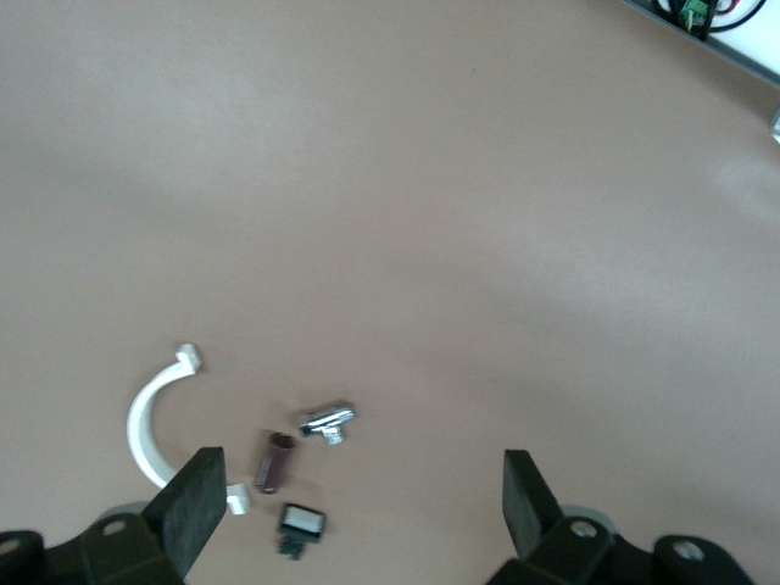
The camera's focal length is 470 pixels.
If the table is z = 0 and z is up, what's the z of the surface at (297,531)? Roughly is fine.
Its height is 0.03 m.
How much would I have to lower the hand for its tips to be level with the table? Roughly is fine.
The tips are 0.34 m up.
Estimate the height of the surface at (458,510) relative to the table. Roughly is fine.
It's 0.00 m up.
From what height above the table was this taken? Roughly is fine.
It's 0.49 m up.
